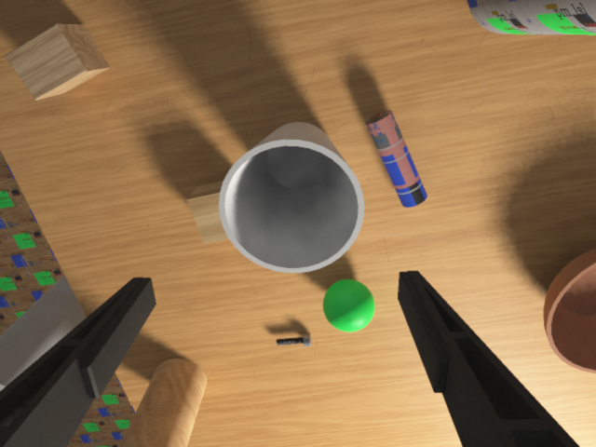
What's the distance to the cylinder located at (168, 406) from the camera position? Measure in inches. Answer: 12.6
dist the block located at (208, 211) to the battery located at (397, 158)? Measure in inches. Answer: 5.2
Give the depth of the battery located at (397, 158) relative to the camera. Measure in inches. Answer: 10.1
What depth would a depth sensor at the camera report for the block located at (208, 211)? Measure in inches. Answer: 10.7
